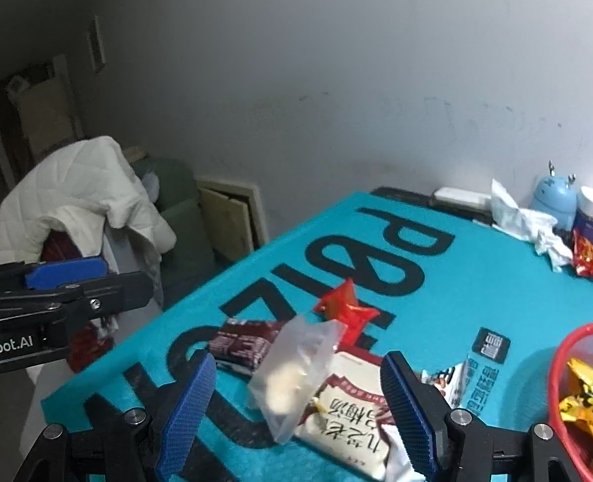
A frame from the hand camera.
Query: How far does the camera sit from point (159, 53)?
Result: About 974 millimetres
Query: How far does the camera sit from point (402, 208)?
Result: About 514 millimetres
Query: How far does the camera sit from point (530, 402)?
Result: About 185 millimetres
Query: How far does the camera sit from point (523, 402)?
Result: About 188 millimetres
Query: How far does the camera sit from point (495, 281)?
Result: About 325 millimetres
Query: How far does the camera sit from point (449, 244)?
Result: About 404 millimetres
